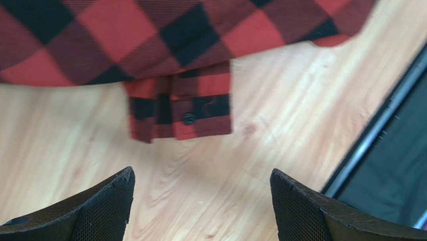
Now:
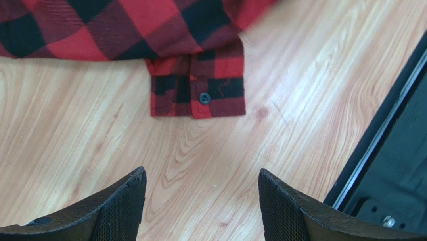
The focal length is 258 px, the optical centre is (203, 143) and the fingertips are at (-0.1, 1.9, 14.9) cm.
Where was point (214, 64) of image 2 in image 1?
[198, 82]
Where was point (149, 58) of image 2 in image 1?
[123, 80]
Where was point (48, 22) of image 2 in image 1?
out of view
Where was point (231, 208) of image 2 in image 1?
[217, 221]
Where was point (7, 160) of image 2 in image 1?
out of view
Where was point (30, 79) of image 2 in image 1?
out of view
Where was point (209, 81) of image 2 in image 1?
[193, 101]
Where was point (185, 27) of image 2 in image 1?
[165, 48]
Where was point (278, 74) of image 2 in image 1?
[268, 89]
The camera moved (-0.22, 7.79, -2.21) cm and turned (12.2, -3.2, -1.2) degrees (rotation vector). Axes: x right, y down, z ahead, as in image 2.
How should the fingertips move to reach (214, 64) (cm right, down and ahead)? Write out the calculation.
In image 1: (198, 82)
Lens distortion: small
Without the rotation = (198, 82) rotated by (-12.2, 3.2, 1.2) degrees = (213, 138)
Parallax in y = 138 − 64 = 74 px
Pixels from centre = 138 − 143 = -5 px
Depth = (focal length × move down − pixels from centre × move ahead) ÷ parallax = (258 × 7.79 − (-5) × (-2.21)) ÷ 74 = (2009.82 − 11.05) ÷ 74 = 1998.77 ÷ 74 = 27.0 cm
Right of the camera = (x − centre x) × depth ÷ focal length = (214 − 203) × 27.0 ÷ 258 = 1.2 cm
Down from the camera = (y − centre y) × depth ÷ focal length = (64 − 143) × 27.0 ÷ 258 = -8.3 cm
Offset = (right, down, depth) − fingertips = (1.2, -8.3, 27.0) − (-0.1, 1.9, 14.9) = (1.3, -10.2, 12.1) cm
Between the fingers? no
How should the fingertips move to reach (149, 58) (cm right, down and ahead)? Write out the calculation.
In image 1: (123, 80)
Lens distortion: small
Without the rotation = (123, 80) rotated by (-12.2, 3.2, 1.2) degrees = (141, 135)
Parallax in y = 135 − 58 = 77 px
Pixels from centre = 135 − 143 = -8 px
Depth = (focal length × move down − pixels from centre × move ahead) ÷ parallax = (258 × 7.79 − (-8) × (-2.21)) ÷ 77 = (2009.82 − 17.68) ÷ 77 = 1992.14 ÷ 77 = 25.9 cm
Right of the camera = (x − centre x) × depth ÷ focal length = (149 − 203) × 25.9 ÷ 258 = -5.4 cm
Down from the camera = (y − centre y) × depth ÷ focal length = (58 − 143) × 25.9 ÷ 258 = -8.5 cm
Offset = (right, down, depth) − fingertips = (-5.4, -8.5, 25.9) − (-0.1, 1.9, 14.9) = (-5.3, -10.4, 11.0) cm
Between the fingers? no
